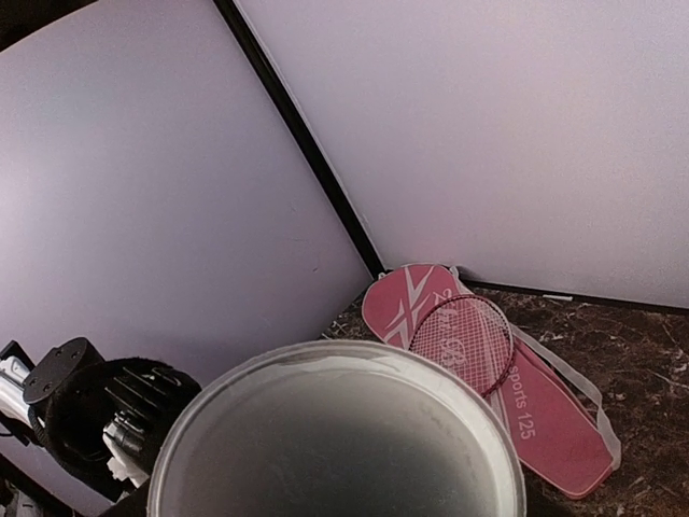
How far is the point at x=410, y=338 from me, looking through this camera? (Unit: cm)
~67.4 cm.
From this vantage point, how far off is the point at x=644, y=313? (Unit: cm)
~44.7 cm.
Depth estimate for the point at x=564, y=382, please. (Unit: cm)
~43.9 cm.
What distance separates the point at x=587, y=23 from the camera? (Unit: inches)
~12.4 in.
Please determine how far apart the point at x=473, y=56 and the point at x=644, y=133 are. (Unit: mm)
~269 mm.
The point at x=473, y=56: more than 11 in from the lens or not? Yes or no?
Yes.
